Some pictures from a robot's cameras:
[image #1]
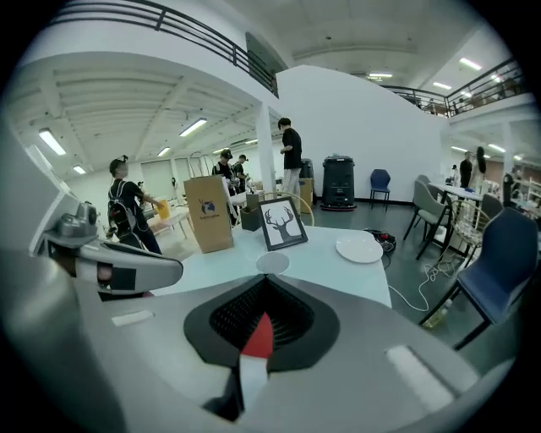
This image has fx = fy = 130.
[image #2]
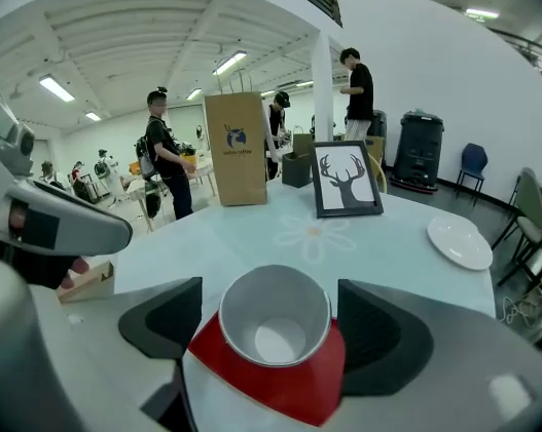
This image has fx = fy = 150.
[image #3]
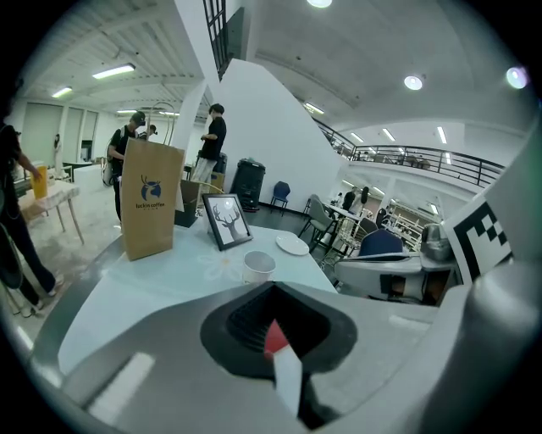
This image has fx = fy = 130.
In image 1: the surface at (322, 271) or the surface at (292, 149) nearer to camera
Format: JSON {"value": "surface at (322, 271)"}
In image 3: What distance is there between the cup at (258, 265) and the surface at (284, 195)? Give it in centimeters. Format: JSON {"value_cm": 314}
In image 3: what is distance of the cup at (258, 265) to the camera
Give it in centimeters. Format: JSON {"value_cm": 29}
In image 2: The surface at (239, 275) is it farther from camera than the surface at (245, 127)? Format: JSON {"value": false}
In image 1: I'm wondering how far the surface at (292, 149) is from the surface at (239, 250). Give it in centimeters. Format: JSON {"value_cm": 174}
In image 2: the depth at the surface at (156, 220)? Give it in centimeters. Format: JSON {"value_cm": 212}
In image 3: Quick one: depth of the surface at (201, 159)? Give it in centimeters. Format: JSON {"value_cm": 166}
